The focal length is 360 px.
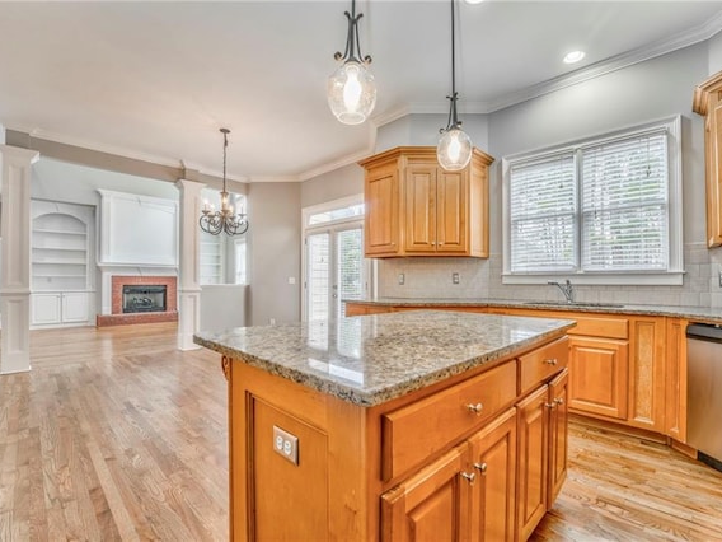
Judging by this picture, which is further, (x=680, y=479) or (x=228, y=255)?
(x=228, y=255)

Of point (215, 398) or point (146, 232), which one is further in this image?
point (146, 232)

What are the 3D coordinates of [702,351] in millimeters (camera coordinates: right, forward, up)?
(2065, 2134, -488)

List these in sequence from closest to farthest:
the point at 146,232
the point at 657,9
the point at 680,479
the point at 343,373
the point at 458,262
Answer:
the point at 343,373
the point at 680,479
the point at 657,9
the point at 458,262
the point at 146,232

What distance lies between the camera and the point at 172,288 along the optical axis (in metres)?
9.41

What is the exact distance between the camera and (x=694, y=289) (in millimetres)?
2668

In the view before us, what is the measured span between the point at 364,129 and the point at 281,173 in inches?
89.1

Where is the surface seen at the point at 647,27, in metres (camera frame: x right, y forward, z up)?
(2.14, 2.64, 1.82)

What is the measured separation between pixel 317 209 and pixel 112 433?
4.13 metres

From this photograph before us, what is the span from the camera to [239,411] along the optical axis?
1126 millimetres

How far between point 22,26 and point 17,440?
2959 mm

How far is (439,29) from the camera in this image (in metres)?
2.67

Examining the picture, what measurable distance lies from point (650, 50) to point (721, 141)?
3.46 feet

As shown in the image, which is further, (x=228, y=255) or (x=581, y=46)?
(x=228, y=255)

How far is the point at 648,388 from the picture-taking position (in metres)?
2.39

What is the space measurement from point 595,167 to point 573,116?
53cm

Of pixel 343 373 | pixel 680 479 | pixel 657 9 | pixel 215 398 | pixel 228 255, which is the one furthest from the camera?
pixel 228 255

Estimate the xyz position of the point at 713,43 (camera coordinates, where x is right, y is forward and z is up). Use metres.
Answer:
(2.62, 2.62, 1.68)

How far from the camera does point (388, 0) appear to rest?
2.39 metres

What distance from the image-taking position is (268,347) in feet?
3.52

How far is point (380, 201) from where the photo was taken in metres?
3.83

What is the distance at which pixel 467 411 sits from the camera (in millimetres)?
978

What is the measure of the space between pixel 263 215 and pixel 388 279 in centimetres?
319
